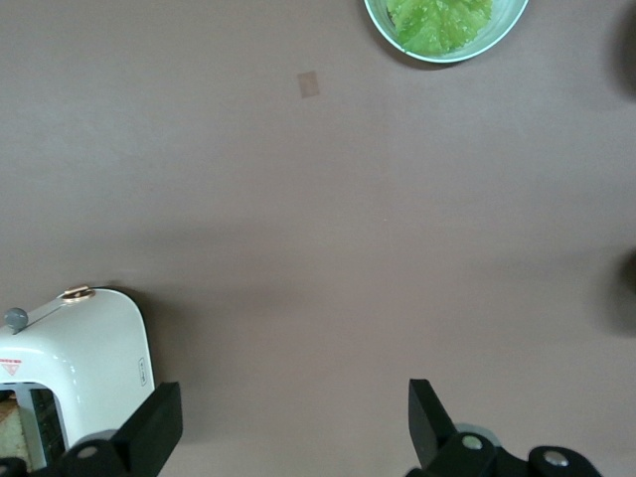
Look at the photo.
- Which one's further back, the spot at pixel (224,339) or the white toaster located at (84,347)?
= spot at pixel (224,339)
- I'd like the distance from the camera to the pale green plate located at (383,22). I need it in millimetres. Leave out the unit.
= 449
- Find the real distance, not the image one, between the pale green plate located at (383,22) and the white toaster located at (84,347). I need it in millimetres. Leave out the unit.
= 513
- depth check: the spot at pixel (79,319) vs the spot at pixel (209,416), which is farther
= spot at pixel (209,416)
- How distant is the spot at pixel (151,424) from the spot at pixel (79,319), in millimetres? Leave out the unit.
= 418
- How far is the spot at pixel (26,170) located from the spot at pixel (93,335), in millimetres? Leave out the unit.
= 256
